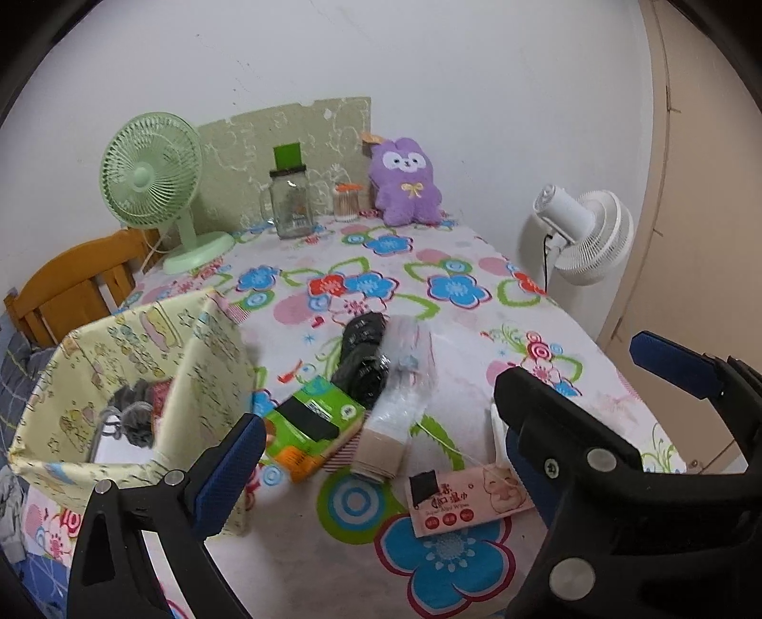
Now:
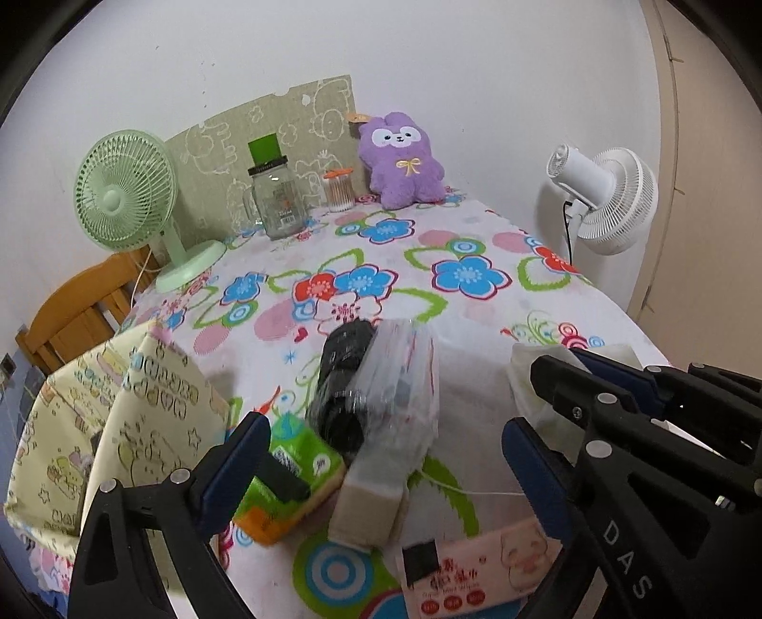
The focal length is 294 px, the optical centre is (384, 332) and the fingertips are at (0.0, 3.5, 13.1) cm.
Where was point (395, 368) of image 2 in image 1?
[407, 346]
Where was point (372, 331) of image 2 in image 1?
[384, 321]
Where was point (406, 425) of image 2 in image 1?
[414, 386]
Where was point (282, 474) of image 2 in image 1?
[315, 420]
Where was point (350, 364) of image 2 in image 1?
[372, 341]
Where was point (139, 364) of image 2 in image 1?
[205, 320]
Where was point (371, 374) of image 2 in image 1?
[390, 347]
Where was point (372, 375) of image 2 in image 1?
[391, 348]
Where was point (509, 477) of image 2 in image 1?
[487, 433]
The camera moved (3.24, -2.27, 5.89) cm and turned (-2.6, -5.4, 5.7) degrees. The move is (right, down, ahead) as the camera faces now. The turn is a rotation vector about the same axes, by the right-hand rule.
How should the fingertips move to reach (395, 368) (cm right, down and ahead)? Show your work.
Match in image 1: (407, 346)
Lens distortion: small
With the camera's turn undone = (407, 346) rotated by (2.6, 5.4, -5.7) degrees = (436, 329)
Shift in x = 436 - 395 = 41 px
Pixels from centre = 436 - 384 = 52 px
Depth = (focal length * move right - pixels from centre * move ahead) / shift = (294 * 3.24 - 52 * 5.89) / 41 = (952.56 - 306.28) / 41 = 646.28 / 41 = 15.8 cm
Right of the camera = (x - centre x) * depth / focal length = (395 - 384) * 15.8 / 294 = 0.6 cm
Down from the camera = (y - centre y) * depth / focal length = (368 - 332) * 15.8 / 294 = 1.9 cm
From the fingertips = (right, down, depth) - fingertips = (0.6, 1.9, 15.8) - (0.0, 3.5, 13.1) = (0.6, -1.6, 2.7) cm
Between the fingers? no
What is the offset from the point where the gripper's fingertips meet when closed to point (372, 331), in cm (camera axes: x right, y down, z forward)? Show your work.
Match in image 1: (384, 321)
Lens distortion: small
With the camera's turn undone = (384, 321) rotated by (2.6, 5.4, -5.7) degrees = (410, 306)
Shift in x = 410 - 372 = 38 px
Pixels from centre = 410 - 384 = 26 px
Depth = (focal length * move right - pixels from centre * move ahead) / shift = (294 * 3.24 - 26 * 5.89) / 38 = (952.56 - 153.14) / 38 = 799.42 / 38 = 21.0 cm
Right of the camera = (x - centre x) * depth / focal length = (372 - 384) * 21.0 / 294 = -0.9 cm
Down from the camera = (y - centre y) * depth / focal length = (331 - 332) * 21.0 / 294 = -0.1 cm
From the fingertips = (right, down, depth) - fingertips = (-0.9, -0.1, 21.0) - (0.0, 3.5, 13.1) = (-0.9, -3.6, 7.9) cm
Between the fingers? no
